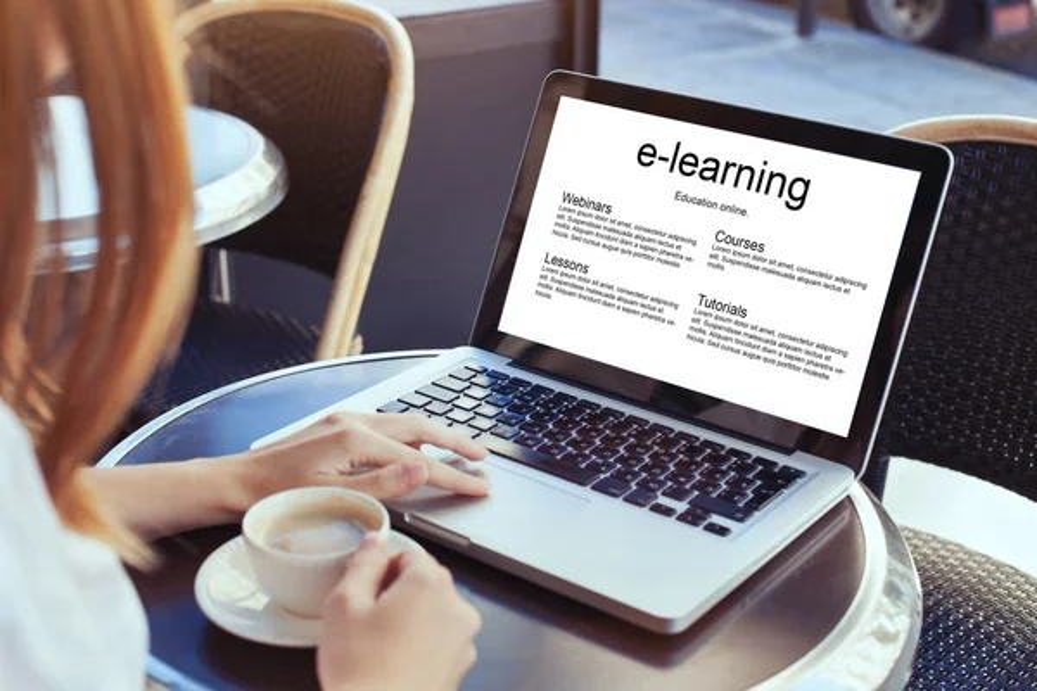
Q: What margin of depth does the laptop screen bezel at pixel (x=692, y=399) have over the white coffee cup at pixel (x=311, y=562)?
[1] 0.12m
[2] 0.26m
A: 2
Q: Identify whichever of the laptop at pixel (x=674, y=342) and the white saucer at pixel (x=253, y=603) lies farther from the camera.
[1] the white saucer
[2] the laptop
A: 2
Q: Camera distance of the keyboard key at pixel (x=538, y=462)?
[1] 2.94m
[2] 1.93m
[3] 1.27m
[4] 4.48m
A: 3
Q: how far away is the laptop keyboard at pixel (x=604, y=448) from the camera in this shot
[1] 0.81m
[2] 0.51m
[3] 1.28m
A: 3
Q: i need the depth for point (x=534, y=182)
[1] 0.65m
[2] 0.14m
[3] 1.40m
[4] 0.30m
A: 3
Q: Report the depth value at point (x=726, y=439).
[1] 1.30m
[2] 0.62m
[3] 2.75m
[4] 5.80m
A: 1
Q: Checking: how far is the keyboard key at pixel (x=538, y=462) from point (x=726, y=439)?
[1] 0.23m
[2] 0.13m
A: 2
Q: i need the depth for point (x=752, y=403)
[1] 0.93m
[2] 0.66m
[3] 1.31m
[4] 1.83m
A: 3
